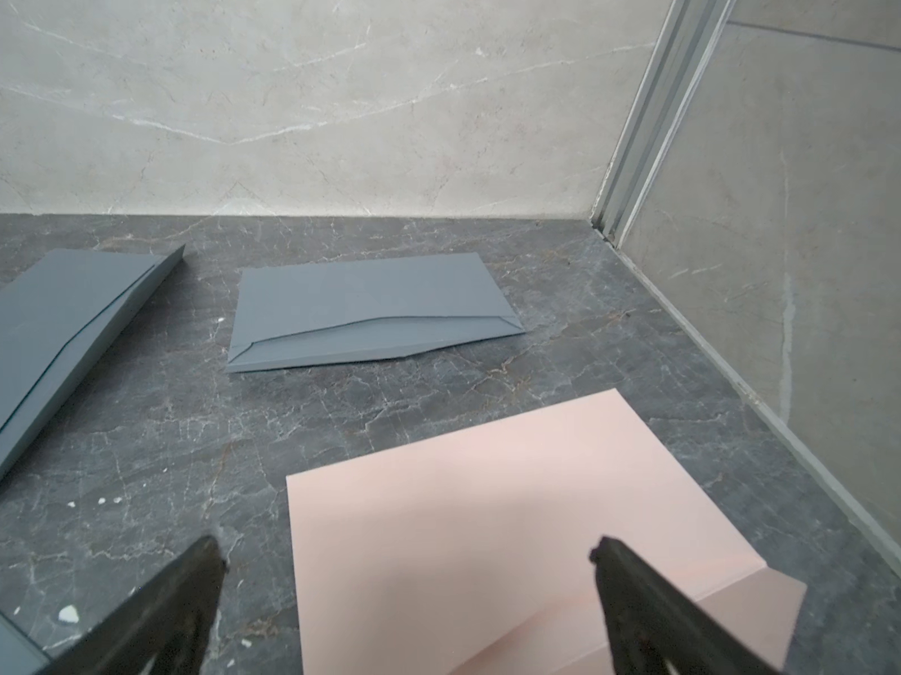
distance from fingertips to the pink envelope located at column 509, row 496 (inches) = 4.8
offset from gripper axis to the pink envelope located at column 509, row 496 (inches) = 1.9 to the right and 2.9 down
